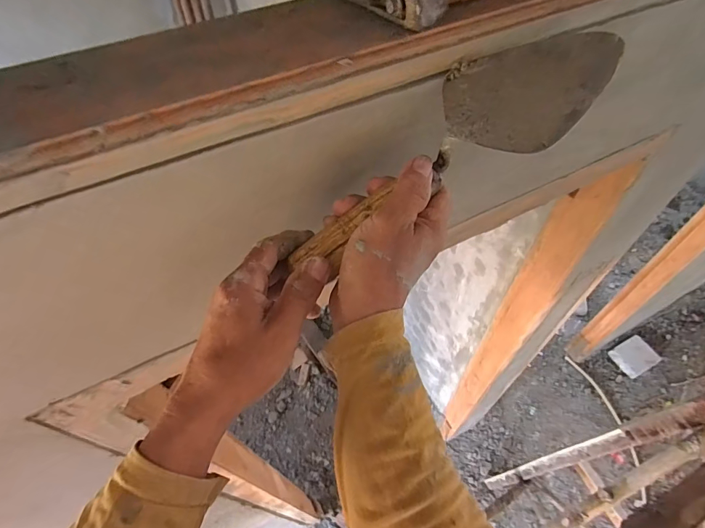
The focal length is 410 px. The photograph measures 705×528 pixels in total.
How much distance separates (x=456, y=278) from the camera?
1448 mm

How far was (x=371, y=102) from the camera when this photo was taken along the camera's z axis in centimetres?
28.1

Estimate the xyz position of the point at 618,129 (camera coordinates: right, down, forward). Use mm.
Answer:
(319, -161, 477)

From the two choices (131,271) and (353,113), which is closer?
(353,113)

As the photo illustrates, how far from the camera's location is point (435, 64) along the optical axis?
0.286 metres

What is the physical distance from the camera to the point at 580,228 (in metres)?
0.778

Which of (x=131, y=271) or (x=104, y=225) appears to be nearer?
(x=104, y=225)

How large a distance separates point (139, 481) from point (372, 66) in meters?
0.282

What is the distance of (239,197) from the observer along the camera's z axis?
0.293 meters

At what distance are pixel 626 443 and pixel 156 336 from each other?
1.219 meters

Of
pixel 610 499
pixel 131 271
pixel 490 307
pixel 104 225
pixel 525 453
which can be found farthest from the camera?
pixel 525 453

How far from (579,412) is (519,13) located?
2.572 metres

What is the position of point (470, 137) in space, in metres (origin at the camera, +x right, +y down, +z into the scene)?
(0.079, -0.084, 0.268)

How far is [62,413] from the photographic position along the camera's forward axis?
14.97 inches

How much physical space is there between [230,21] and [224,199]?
0.412 feet

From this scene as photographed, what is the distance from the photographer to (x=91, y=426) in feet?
1.361

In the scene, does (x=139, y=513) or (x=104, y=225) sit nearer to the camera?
(x=139, y=513)

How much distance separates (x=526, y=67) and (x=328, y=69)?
0.494ft

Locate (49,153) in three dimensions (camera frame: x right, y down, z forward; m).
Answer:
(-0.159, -0.058, 0.221)

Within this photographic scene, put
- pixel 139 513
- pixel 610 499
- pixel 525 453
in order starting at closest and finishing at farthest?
pixel 139 513 < pixel 610 499 < pixel 525 453

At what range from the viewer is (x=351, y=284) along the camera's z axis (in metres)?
0.260

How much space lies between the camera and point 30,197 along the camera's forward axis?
0.225 metres

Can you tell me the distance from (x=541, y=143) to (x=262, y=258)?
0.199 metres
